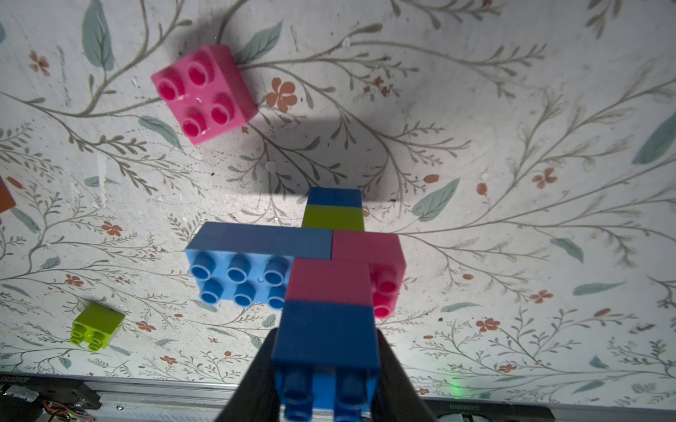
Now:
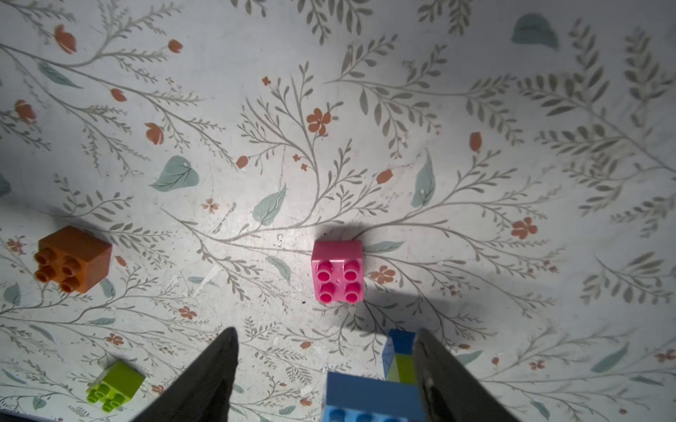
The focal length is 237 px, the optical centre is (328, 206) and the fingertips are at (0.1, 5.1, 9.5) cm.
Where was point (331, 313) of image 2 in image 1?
[250, 180]
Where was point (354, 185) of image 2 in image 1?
out of view
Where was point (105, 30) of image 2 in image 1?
out of view
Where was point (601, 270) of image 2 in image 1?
out of view
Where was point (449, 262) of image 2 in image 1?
[358, 36]
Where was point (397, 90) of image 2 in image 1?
out of view
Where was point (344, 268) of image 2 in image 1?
[185, 67]
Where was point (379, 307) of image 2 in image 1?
[299, 151]
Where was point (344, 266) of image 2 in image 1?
[185, 65]
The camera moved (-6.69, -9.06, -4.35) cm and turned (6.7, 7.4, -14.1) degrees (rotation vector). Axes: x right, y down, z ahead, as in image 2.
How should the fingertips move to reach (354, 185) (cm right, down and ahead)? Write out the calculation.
In image 1: out of view, so can't triangulate
Depth ≈ 14.2 cm
Right of the camera = (x - centre x) * depth / focal length = (354 - 328) * 14.2 / 237 = 1.6 cm
Down from the camera = (y - centre y) * depth / focal length = (185 - 206) * 14.2 / 237 = -1.3 cm
Offset = (right, down, depth) - fingertips = (1.6, -1.3, 14.2) - (0.1, 5.1, 9.5) = (1.5, -6.4, 4.7) cm
Would closing now pinch that exact spot? no
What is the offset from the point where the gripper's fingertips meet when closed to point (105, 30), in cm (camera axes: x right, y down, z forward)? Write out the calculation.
In image 1: out of view, so can't triangulate
Depth ≈ 11.9 cm
Right of the camera ≈ -11.3 cm
Down from the camera ≈ -8.3 cm
Offset = (right, down, depth) - fingertips = (-11.3, -8.3, 11.9) - (0.1, 5.1, 9.5) = (-11.4, -13.4, 2.4) cm
Would closing now pinch that exact spot? no
